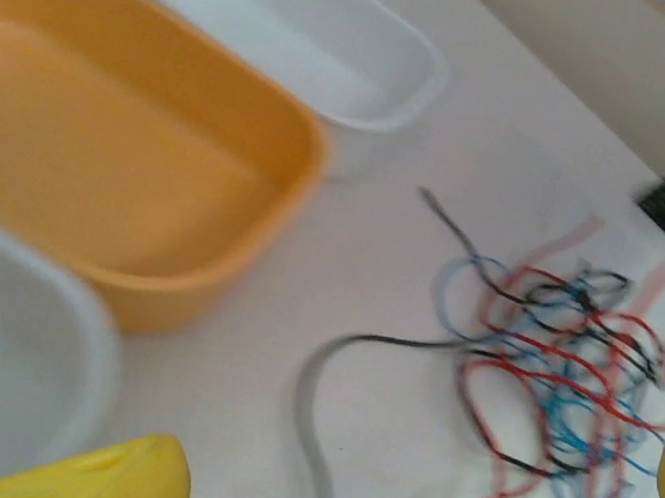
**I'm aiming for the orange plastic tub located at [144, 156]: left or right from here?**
Left

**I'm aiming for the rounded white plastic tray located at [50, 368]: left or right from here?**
Left

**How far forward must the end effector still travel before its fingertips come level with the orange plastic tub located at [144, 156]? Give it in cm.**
Approximately 24.3 cm

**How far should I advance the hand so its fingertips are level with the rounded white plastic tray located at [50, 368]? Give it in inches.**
Approximately 4.5 in

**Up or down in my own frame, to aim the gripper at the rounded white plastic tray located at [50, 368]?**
Down

